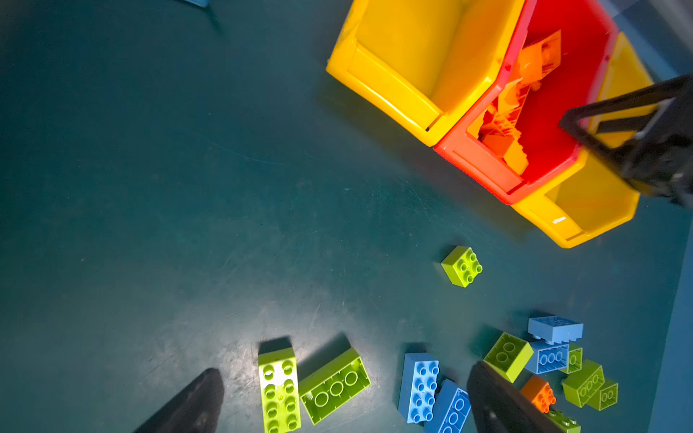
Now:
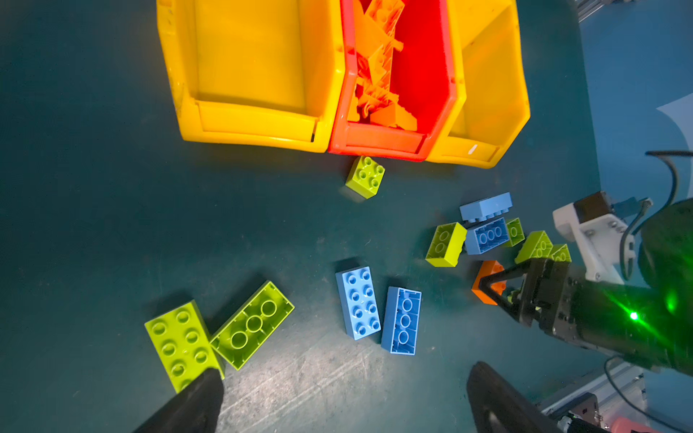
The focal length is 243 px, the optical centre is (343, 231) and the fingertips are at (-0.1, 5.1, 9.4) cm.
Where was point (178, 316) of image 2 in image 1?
[285, 368]
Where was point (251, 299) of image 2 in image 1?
[339, 365]
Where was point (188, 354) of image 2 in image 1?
[281, 400]
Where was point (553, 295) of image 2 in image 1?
out of view
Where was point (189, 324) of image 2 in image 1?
[290, 377]
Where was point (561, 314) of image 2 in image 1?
out of view
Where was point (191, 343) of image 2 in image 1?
[287, 392]
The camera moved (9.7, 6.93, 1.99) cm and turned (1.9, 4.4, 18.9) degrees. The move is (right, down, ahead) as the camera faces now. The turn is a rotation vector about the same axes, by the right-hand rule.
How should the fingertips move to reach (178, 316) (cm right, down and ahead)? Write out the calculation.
Same point in image 1: (285, 368)
Lens distortion: small
With the camera's turn undone = (285, 368) rotated by (-1.9, -4.4, -18.9) degrees = (315, 396)
Parallax in x = 315 - 178 = 137 px
Pixels from centre = 315 - 343 = -28 px
Depth = (focal length × move right - pixels from centre × move ahead) / parallax = (243 × 9.7 - (-28) × 1.99) / 137 = (2357.1 - (-55.72)) / 137 = 2412.82 / 137 = 17.6 cm
Right of the camera ≈ -11.9 cm
Down from the camera ≈ 5.7 cm
From the fingertips = (right, down, depth) - fingertips = (-11.9, 5.7, 17.6) - (-0.1, 5.1, 9.4) = (-11.8, 0.6, 8.2) cm
Is that point where the fingertips would close? no
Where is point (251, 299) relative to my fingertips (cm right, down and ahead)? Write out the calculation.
Same point in image 1: (339, 365)
Lens distortion: small
With the camera's turn undone = (339, 365) rotated by (-1.9, -4.4, -18.9) degrees = (366, 372)
Parallax in x = 366 - 251 = 115 px
Pixels from centre = 366 - 343 = 23 px
Depth = (focal length × move right - pixels from centre × move ahead) / parallax = (243 × 9.7 - 23 × 1.99) / 115 = (2357.1 - 45.77) / 115 = 2311.33 / 115 = 20.1 cm
Right of the camera ≈ -7.6 cm
Down from the camera ≈ 5.2 cm
From the fingertips = (right, down, depth) - fingertips = (-7.6, 5.2, 20.1) - (-0.1, 5.1, 9.4) = (-7.5, 0.1, 10.7) cm
Is that point where the fingertips would close? no
